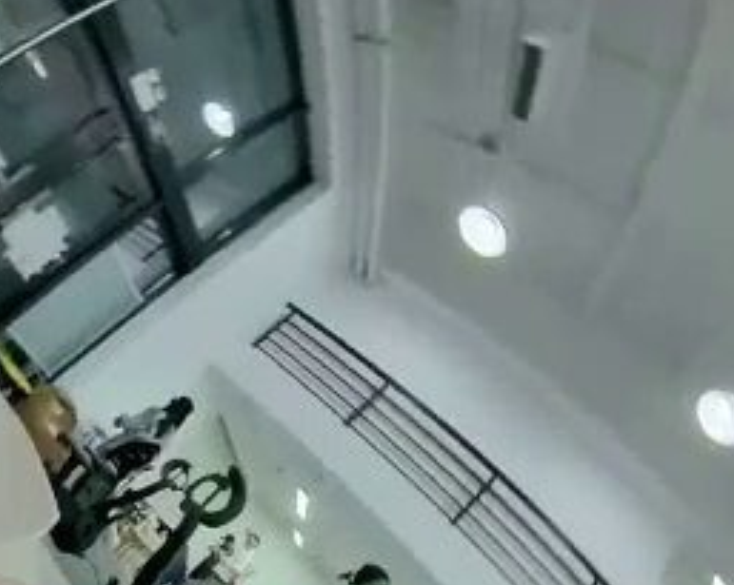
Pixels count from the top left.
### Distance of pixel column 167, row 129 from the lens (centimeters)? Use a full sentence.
Pixel column 167, row 129 lies at roughly 331.8 centimeters from the camera.

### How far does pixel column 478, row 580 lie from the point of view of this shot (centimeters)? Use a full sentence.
Measured from the camera, pixel column 478, row 580 is 364.9 centimeters away.

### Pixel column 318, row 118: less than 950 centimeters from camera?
Yes.

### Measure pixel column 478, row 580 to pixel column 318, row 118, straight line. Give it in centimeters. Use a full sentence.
The distance from pixel column 478, row 580 to pixel column 318, row 118 is 459.6 centimeters.

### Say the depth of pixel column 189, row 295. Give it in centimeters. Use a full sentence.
Relative to the camera, pixel column 189, row 295 sits at a depth of 388.2 centimeters.

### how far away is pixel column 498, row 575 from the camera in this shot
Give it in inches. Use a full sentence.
Pixel column 498, row 575 sits 146.3 inches from the camera.

